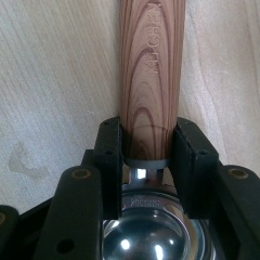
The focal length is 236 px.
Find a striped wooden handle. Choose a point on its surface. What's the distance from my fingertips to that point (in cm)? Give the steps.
Where the fingertips would meet: pixel (151, 143), depth: about 11.2 cm
Striped wooden handle: pixel (153, 53), depth: about 7.5 cm
Ahead = object depth - fingertip depth = 7.5 - 11.2 = -3.7 cm
Right of the fingertips: about -0.2 cm
Down from the fingertips: about -3.1 cm
Distance = sqrt(ahead^2 + right^2 + down^2) = sqrt((-3.7)^2 + (-0.2)^2 + (-3.1)^2) = 4.8 cm
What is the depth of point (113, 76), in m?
0.10
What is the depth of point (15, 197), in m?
0.12
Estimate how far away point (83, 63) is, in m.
0.10
